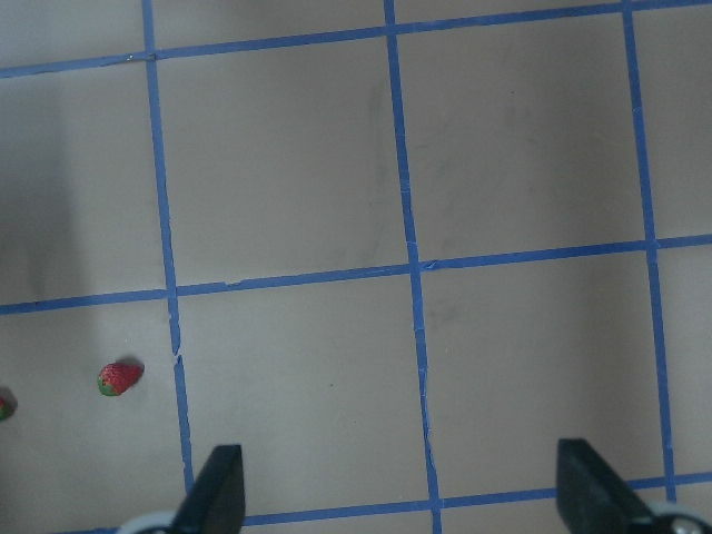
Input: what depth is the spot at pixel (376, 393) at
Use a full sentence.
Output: The spot at pixel (376, 393) has a depth from the camera of 51.0 cm.
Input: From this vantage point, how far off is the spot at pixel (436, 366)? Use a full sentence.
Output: In this image, the depth of the spot at pixel (436, 366) is roughly 51.0 cm.
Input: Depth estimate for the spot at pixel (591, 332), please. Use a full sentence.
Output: Seen from the camera, the spot at pixel (591, 332) lies at a depth of 50.8 cm.
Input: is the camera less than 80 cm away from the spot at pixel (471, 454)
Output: Yes
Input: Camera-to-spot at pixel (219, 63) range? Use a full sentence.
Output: The distance from the camera to the spot at pixel (219, 63) comes out to 50.9 cm.
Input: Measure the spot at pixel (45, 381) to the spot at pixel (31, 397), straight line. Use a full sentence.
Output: Measured in 3D, the distance from the spot at pixel (45, 381) to the spot at pixel (31, 397) is 2.2 cm.
